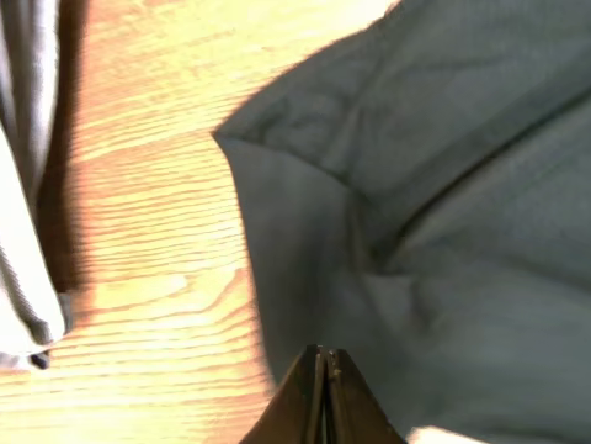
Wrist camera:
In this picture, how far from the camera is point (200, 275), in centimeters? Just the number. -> 26.7
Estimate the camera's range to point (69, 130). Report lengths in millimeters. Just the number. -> 290
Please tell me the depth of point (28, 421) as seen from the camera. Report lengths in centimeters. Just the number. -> 31.0
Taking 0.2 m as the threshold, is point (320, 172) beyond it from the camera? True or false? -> True.
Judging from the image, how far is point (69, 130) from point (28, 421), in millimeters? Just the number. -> 216
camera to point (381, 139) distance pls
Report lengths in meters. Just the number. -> 0.231
